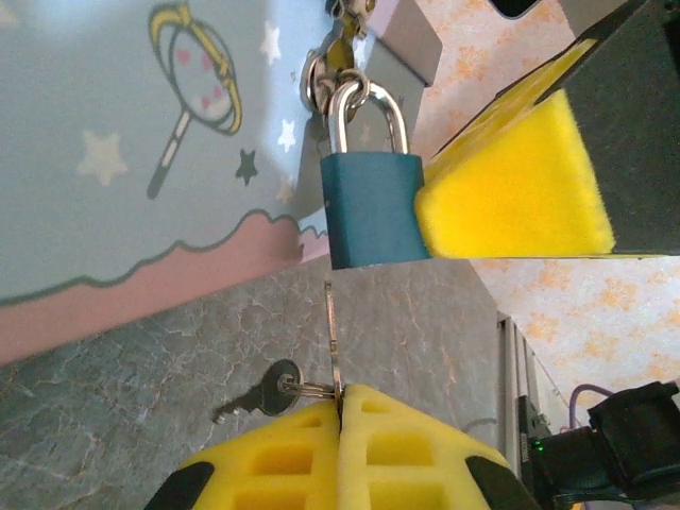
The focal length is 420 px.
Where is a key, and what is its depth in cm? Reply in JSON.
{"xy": [266, 397], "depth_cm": 19.4}
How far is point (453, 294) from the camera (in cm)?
51.4
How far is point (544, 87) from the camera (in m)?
0.092
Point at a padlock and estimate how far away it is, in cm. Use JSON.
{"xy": [372, 188], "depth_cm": 9.0}
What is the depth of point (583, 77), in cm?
8.3
